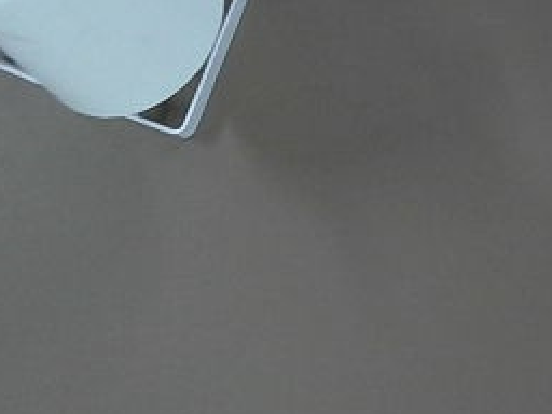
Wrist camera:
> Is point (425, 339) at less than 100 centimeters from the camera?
yes
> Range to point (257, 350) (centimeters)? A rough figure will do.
approximately 44 centimeters
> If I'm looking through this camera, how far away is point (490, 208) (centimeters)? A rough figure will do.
approximately 42 centimeters
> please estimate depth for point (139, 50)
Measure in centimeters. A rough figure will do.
approximately 33 centimeters
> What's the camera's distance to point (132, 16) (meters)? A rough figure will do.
approximately 0.32 meters
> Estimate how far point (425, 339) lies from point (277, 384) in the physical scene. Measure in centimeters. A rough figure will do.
approximately 7 centimeters
